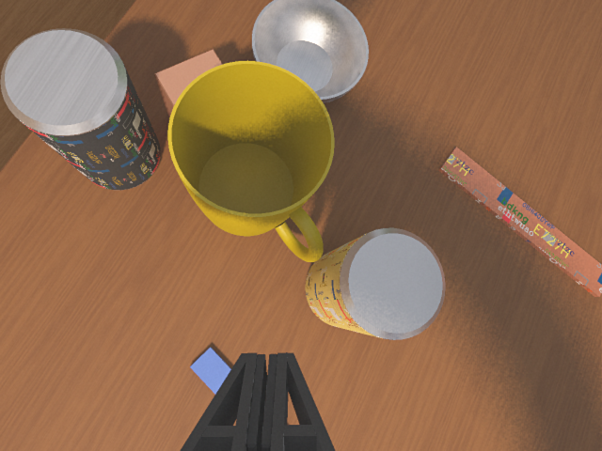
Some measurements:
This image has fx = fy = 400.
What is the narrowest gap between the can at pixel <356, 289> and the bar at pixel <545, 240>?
about 11.8 cm
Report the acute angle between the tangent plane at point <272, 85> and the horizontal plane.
about 88 degrees
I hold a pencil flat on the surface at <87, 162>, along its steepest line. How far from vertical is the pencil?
about 0 degrees
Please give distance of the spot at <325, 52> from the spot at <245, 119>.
about 12.8 cm
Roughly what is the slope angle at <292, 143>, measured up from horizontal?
about 86 degrees
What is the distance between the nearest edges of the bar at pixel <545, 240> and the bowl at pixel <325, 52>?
about 11.5 cm
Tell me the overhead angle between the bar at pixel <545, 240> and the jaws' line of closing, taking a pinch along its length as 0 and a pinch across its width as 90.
about 38 degrees
